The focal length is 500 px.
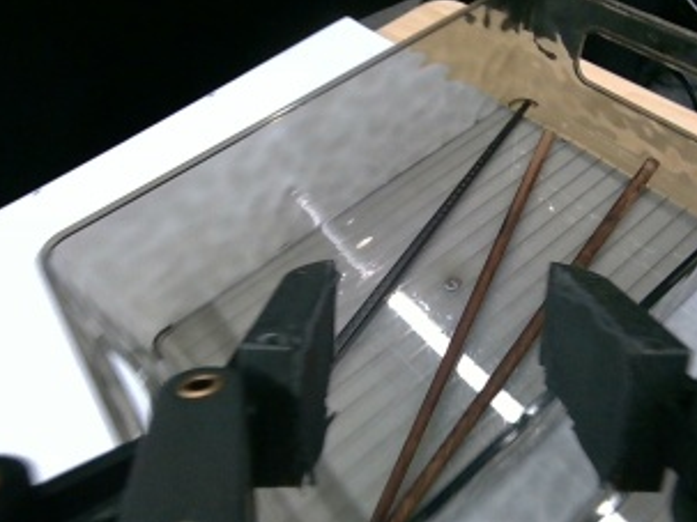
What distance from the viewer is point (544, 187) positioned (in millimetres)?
257

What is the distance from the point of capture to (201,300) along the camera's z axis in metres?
0.25

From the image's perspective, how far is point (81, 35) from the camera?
0.61 metres

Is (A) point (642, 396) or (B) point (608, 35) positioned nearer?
(A) point (642, 396)

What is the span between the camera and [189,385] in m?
0.07

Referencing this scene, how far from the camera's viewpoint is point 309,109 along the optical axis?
21.9 cm

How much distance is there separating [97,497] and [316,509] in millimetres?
144

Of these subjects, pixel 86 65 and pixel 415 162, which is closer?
pixel 415 162

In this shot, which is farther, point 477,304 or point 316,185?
point 316,185

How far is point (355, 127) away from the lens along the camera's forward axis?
0.791ft

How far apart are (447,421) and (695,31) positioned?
4.593 ft

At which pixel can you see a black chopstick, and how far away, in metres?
(419, 242), 0.248 metres

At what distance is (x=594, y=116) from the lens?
10.36 inches

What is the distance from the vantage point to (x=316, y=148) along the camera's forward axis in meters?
0.23

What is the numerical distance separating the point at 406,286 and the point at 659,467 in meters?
0.17

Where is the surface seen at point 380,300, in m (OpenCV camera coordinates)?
(0.016, 0.018, 0.236)

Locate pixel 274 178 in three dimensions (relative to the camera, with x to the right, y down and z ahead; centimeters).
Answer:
(-3.3, -3.8, 23.1)
